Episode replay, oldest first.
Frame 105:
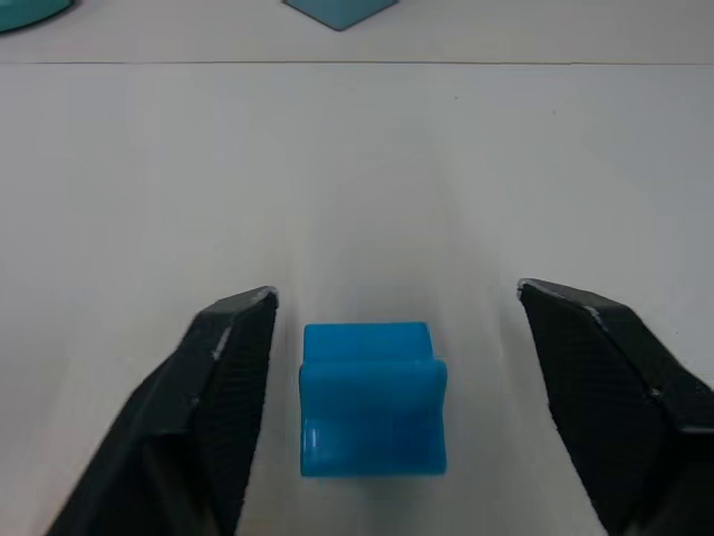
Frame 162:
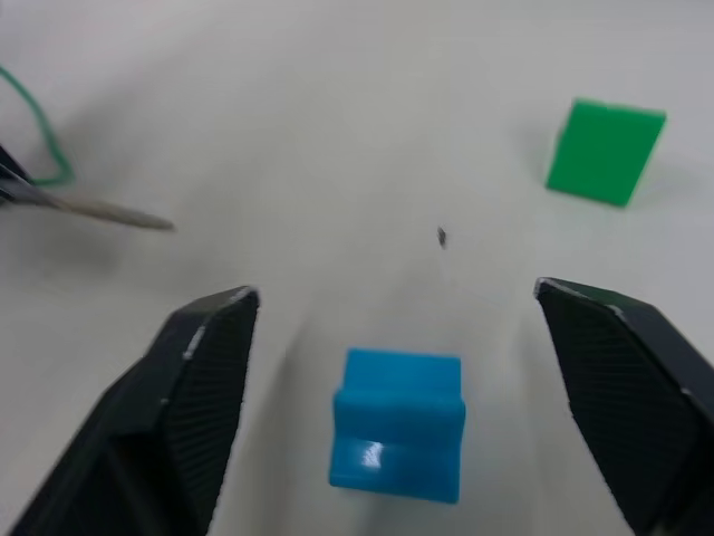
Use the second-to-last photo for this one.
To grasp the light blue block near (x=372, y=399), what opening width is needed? Approximately 1.1 inches
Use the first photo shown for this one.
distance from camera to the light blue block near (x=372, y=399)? Approximately 3.5 inches
